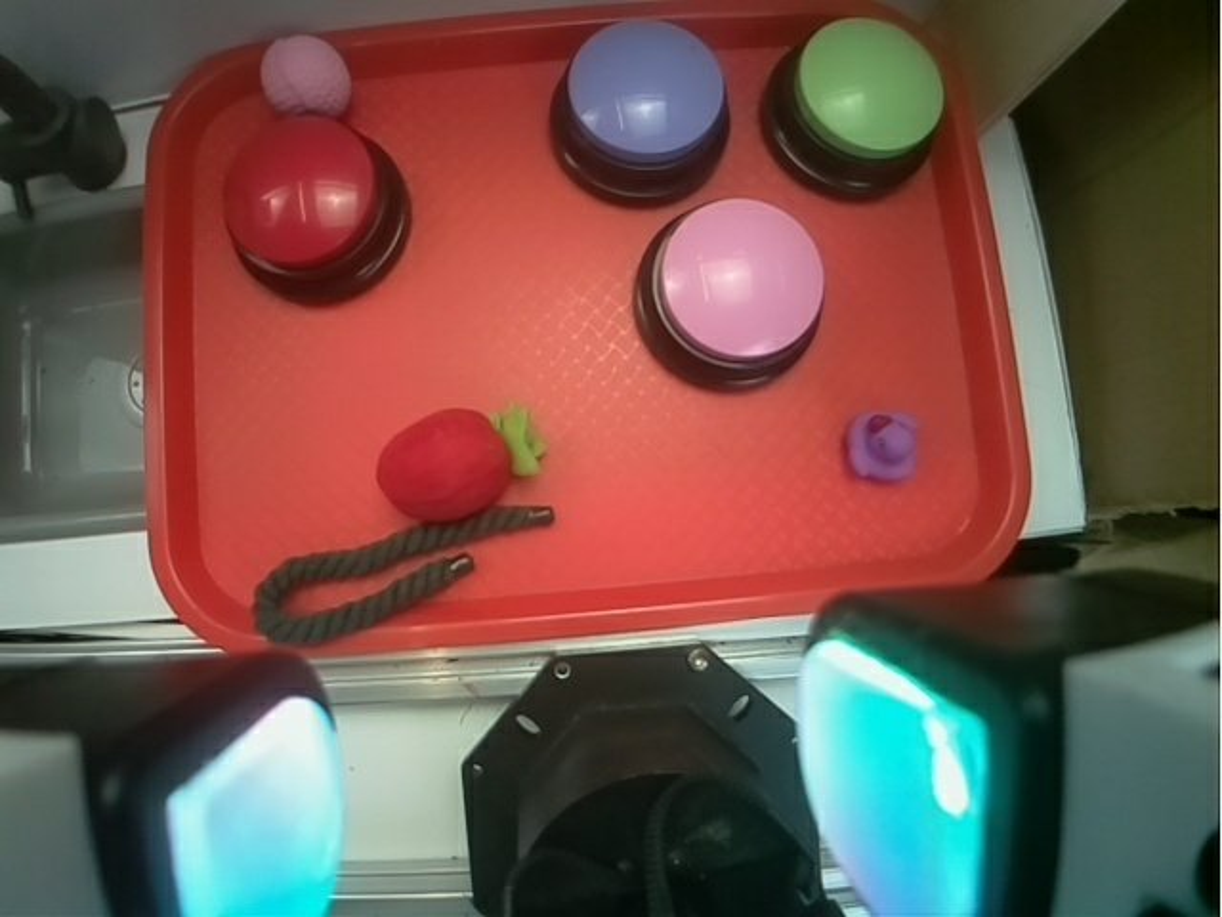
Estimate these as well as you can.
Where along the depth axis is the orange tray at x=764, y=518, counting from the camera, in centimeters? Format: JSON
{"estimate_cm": 29.4}
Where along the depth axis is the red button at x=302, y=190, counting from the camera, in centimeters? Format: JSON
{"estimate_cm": 26.5}
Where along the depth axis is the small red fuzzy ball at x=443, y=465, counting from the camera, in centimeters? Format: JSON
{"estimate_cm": 25.5}
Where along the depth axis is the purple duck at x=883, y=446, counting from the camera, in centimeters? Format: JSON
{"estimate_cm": 27.9}
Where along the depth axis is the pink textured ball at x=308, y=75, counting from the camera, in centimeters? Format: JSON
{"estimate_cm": 27.5}
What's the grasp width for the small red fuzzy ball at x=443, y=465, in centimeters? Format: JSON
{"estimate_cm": 5.4}
